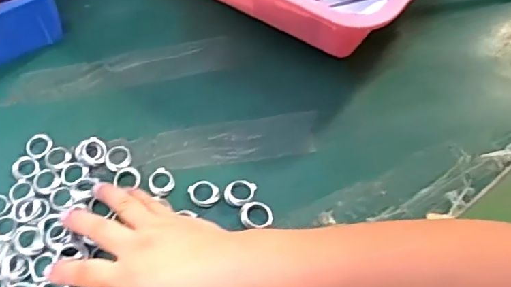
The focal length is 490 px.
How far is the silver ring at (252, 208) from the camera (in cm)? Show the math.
Endpoints: (239, 214), (273, 214)
True size ≈ 2.7 cm
Size in the image = 273 − 239 = 34 px
Distance = focal length × true size / size in the image = 490 × 2.7 / 34 = 38.9 cm
